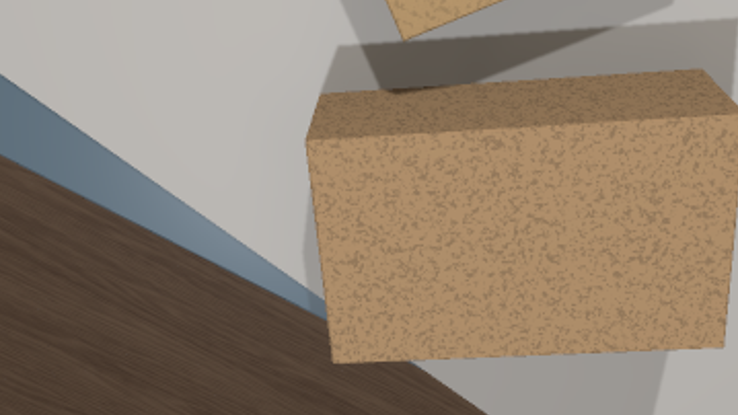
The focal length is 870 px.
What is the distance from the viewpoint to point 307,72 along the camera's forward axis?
0.32m

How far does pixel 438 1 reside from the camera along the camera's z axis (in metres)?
0.28

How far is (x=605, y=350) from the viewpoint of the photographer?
11.95 inches

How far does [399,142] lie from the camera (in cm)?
27.3

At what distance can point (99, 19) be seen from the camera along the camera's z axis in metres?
0.31

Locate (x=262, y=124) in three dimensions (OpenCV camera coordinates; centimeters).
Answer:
(-4.0, -3.1, 32.4)

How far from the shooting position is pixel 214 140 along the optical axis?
1.077ft

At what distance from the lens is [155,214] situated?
34.5cm

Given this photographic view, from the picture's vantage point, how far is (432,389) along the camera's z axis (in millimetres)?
1386

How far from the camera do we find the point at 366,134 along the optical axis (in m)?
0.28
